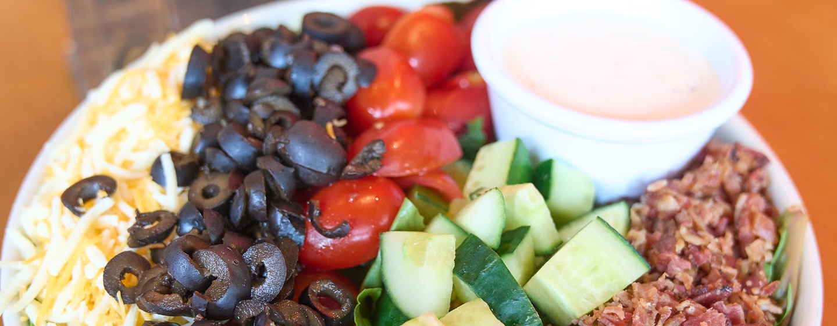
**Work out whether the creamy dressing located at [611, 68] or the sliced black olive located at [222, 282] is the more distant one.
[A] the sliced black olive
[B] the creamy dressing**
B

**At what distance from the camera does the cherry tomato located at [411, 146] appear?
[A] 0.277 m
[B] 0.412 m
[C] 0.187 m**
C

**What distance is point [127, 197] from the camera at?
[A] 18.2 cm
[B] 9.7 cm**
A

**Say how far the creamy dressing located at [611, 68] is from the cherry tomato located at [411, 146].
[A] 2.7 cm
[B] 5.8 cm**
B

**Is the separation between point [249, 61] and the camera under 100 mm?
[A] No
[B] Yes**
A

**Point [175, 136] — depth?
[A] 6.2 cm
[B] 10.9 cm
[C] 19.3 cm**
C

